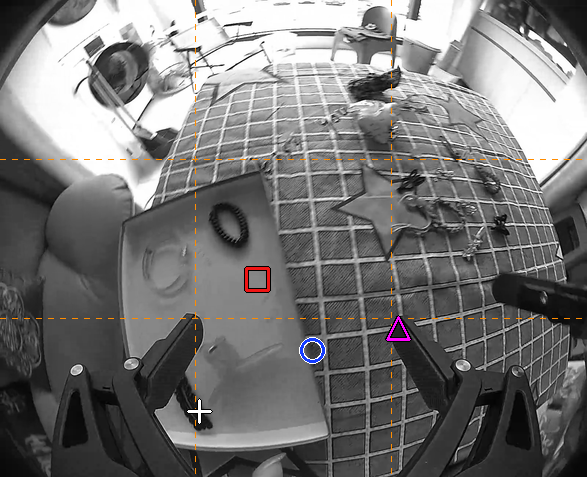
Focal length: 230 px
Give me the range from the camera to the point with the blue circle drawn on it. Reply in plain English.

Roughly 216 millimeters from the viewpoint.

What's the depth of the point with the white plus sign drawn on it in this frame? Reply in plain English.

The point with the white plus sign drawn on it sits about 191 millimeters away.

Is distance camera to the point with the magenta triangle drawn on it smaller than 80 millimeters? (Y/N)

N

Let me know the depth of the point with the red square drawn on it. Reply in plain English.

I'd estimate 239 millimeters.

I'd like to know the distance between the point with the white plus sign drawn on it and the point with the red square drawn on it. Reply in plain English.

I'd say 171 millimeters.

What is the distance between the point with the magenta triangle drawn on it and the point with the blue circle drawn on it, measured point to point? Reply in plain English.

Estimated: 135 millimeters.

